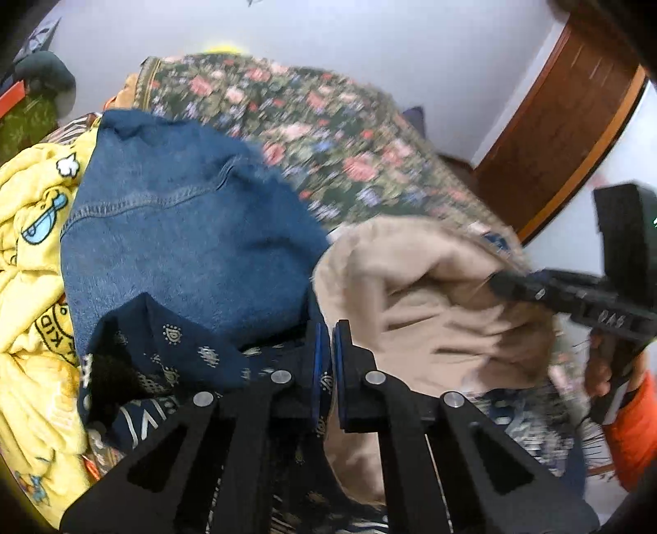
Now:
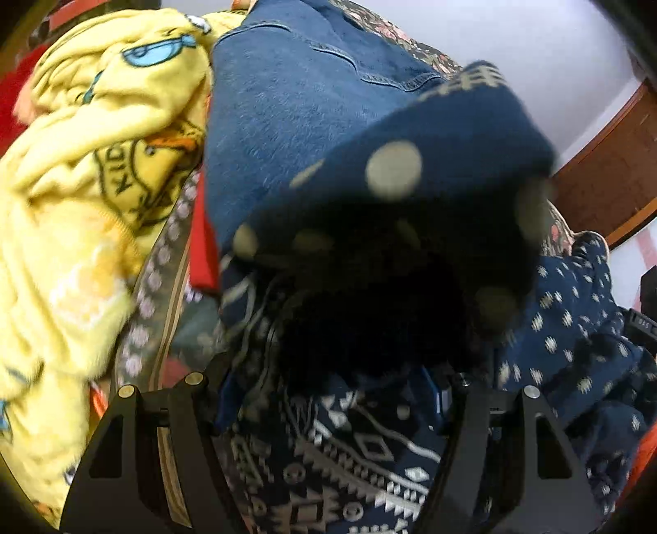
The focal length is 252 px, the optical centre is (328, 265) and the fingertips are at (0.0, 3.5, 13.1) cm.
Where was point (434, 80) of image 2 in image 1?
[232, 170]
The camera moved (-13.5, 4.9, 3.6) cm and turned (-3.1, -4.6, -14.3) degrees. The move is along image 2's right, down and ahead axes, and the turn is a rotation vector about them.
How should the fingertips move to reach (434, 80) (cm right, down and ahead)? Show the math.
In image 1: (232, 170)
Lens distortion: too large to triangulate
Depth ≈ 16.3 cm
Right of the camera ≈ 9.3 cm
Down from the camera ≈ -16.3 cm
Offset = (right, down, depth) - fingertips = (9.3, -16.3, 16.3) - (0.0, 3.5, 13.1) = (9.3, -19.8, 3.2) cm
If I closed now, would that point be between the fingertips? no
